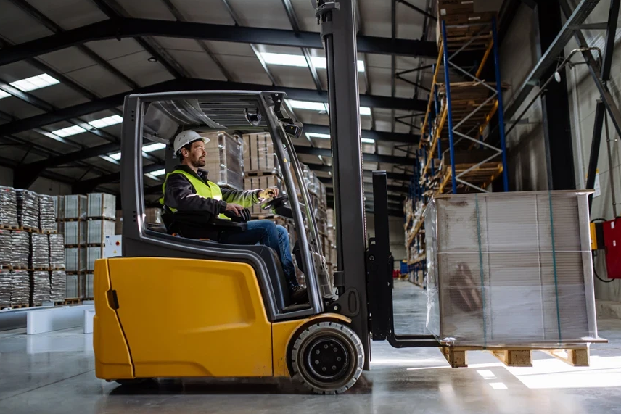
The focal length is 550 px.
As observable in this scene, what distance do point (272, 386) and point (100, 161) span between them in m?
19.5

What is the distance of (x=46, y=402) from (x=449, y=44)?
865cm

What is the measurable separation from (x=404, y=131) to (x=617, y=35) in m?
11.2

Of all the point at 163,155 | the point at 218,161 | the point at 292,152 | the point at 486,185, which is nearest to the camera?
the point at 292,152

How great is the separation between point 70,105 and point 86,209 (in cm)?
367

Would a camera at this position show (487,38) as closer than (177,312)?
No

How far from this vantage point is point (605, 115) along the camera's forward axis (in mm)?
6709

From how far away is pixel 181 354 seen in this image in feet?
10.2

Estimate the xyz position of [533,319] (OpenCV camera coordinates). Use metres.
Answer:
(1.25, 0.63, 3.07)

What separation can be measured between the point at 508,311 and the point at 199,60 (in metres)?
11.2

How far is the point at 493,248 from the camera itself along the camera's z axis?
3.12 meters

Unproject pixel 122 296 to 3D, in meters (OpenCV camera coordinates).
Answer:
(-1.10, 0.52, 3.17)

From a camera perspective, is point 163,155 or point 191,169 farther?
point 163,155

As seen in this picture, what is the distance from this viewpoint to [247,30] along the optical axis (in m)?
10.4

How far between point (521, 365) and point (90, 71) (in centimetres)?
1210

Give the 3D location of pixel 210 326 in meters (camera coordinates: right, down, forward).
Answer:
(-0.57, 0.68, 3.08)

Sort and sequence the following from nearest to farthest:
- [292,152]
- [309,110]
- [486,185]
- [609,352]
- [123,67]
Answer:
[292,152] → [609,352] → [486,185] → [123,67] → [309,110]

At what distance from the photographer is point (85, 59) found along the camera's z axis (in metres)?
12.1

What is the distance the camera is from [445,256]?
314 centimetres

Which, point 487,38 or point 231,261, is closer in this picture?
point 231,261

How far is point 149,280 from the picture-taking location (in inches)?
124

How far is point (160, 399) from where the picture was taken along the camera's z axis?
10.1 feet

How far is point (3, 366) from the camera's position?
15.1 ft
